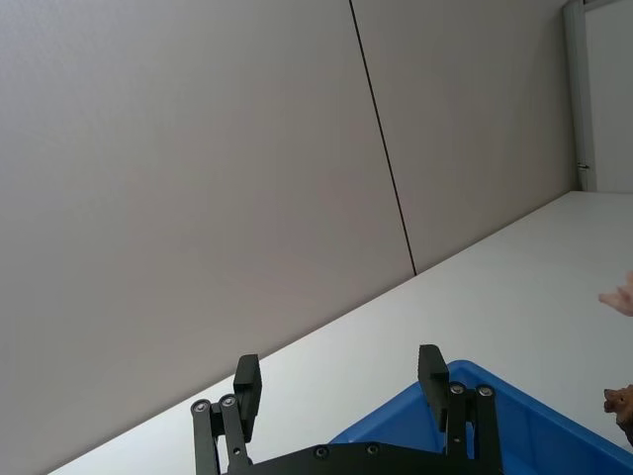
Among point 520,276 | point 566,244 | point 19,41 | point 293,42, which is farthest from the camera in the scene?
point 566,244

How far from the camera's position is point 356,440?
283 mm

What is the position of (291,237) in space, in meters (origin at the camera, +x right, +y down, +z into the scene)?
(-0.037, 0.007, 0.540)

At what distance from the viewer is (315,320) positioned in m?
0.577

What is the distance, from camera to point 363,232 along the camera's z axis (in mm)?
594

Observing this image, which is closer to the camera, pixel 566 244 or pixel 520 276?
pixel 520 276

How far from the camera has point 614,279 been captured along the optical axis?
0.498 metres

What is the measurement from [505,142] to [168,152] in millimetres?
565

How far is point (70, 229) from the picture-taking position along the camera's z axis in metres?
0.416

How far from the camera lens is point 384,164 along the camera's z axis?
1.948ft

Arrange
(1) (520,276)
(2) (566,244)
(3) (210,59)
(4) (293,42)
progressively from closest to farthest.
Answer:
(3) (210,59), (4) (293,42), (1) (520,276), (2) (566,244)

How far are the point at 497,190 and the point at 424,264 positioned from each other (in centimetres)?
20.0

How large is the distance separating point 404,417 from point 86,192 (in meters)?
0.389

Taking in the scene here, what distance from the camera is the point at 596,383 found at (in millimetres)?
362

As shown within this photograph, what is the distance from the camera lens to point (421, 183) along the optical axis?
63.0 centimetres

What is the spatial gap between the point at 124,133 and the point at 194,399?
13.10 inches

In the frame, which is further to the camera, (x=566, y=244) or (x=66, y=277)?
(x=566, y=244)

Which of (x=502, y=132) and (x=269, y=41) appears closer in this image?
(x=269, y=41)

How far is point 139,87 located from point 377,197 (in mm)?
350

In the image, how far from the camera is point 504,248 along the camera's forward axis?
651 mm

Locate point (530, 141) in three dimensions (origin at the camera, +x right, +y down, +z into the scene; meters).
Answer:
(0.392, -0.167, 0.714)

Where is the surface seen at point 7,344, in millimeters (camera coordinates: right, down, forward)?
(-324, 118, 402)

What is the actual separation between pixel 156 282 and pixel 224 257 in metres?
0.085
